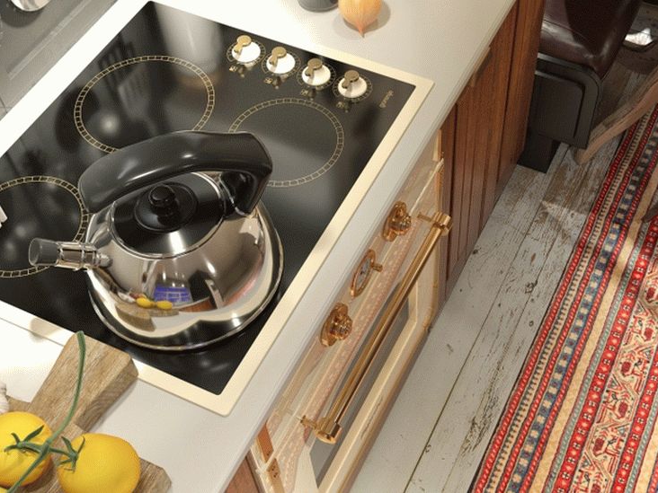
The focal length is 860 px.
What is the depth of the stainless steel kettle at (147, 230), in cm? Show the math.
Opposite edges: (27, 252), (284, 252)
Physical size ≈ 28.0 cm
Size in pixels = 284 - 27 = 257 px
Distance = focal length · physical size / size in pixels = 860 · 28.0 / 257 = 93.7 cm
